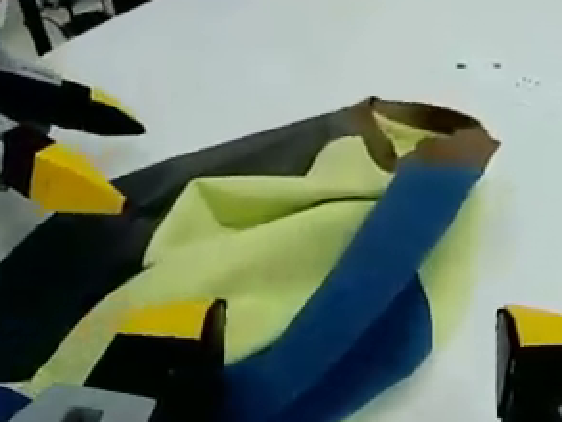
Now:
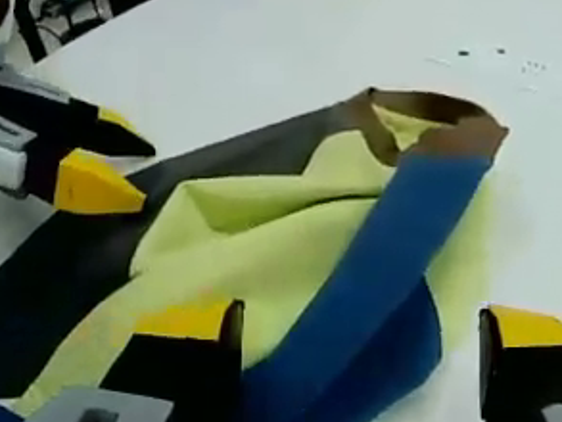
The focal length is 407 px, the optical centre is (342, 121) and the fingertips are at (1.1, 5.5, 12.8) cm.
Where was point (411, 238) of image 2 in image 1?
[406, 240]
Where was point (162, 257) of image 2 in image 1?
[174, 249]
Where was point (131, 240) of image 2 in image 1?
[145, 232]
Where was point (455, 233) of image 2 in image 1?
[446, 236]
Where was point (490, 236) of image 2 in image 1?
[479, 241]
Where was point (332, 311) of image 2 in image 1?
[331, 305]
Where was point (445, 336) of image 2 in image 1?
[436, 329]
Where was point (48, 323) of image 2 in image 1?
[48, 320]
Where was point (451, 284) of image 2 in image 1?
[442, 283]
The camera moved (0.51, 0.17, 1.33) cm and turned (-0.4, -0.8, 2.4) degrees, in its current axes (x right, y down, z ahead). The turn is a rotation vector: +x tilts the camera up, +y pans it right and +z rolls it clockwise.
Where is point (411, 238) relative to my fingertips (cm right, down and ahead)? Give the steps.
Same point in image 1: (406, 240)
Lens distortion: small
Without the rotation = (406, 240) rotated by (0.4, 0.8, -2.4) degrees = (417, 234)
Disparity in x = 417 - 411 = 6 px, too small to triangulate
Depth ≈ 14.0 cm
Right of the camera ≈ 2.5 cm
Down from the camera ≈ 4.2 cm
From the fingertips = (right, down, depth) - fingertips = (2.5, 4.2, 14.0) - (1.1, 5.5, 12.8) = (1.4, -1.3, 1.2) cm
Between the fingers? maybe
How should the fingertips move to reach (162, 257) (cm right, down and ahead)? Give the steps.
Same point in image 1: (174, 249)
Lens distortion: too large to triangulate
Depth ≈ 15.7 cm
Right of the camera ≈ -7.9 cm
Down from the camera ≈ 5.9 cm
From the fingertips = (right, down, depth) - fingertips = (-7.9, 5.9, 15.7) - (1.1, 5.5, 12.8) = (-9.0, 0.4, 2.9) cm
Between the fingers? no
